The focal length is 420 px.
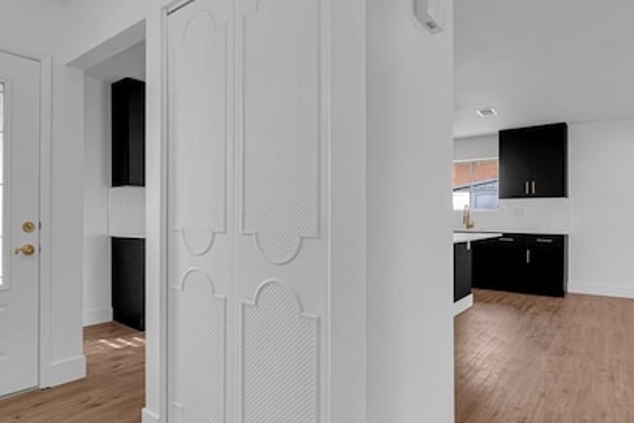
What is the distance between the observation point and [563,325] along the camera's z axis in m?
5.10

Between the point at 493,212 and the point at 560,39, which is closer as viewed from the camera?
the point at 560,39

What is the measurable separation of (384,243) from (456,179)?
7555 millimetres

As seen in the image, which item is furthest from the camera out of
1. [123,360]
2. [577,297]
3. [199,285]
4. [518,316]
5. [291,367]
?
[577,297]

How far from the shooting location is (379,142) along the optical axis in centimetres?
151

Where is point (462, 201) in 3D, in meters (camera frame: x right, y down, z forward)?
(2.70, -0.18, 8.60)

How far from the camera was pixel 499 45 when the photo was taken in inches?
152

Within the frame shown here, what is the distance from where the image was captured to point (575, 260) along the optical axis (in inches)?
290

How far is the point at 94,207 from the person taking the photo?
14.3 ft

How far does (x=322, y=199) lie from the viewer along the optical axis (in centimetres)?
155

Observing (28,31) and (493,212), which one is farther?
(493,212)

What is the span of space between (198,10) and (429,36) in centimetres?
108

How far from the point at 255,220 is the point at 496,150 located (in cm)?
735

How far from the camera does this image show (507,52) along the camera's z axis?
13.2 ft

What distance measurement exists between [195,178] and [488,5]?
2403mm

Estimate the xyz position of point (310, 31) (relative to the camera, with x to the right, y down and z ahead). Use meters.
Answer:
(-0.04, -0.66, 1.58)

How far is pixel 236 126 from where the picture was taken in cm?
181

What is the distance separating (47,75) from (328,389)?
109 inches

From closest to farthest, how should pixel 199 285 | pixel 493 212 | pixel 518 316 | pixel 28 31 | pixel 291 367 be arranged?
pixel 291 367 → pixel 199 285 → pixel 28 31 → pixel 518 316 → pixel 493 212

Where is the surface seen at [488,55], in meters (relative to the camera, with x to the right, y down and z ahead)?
(1.50, -1.40, 4.10)

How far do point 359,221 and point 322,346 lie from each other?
1.60 feet

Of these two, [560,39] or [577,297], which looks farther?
[577,297]

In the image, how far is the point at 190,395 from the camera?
1999 mm
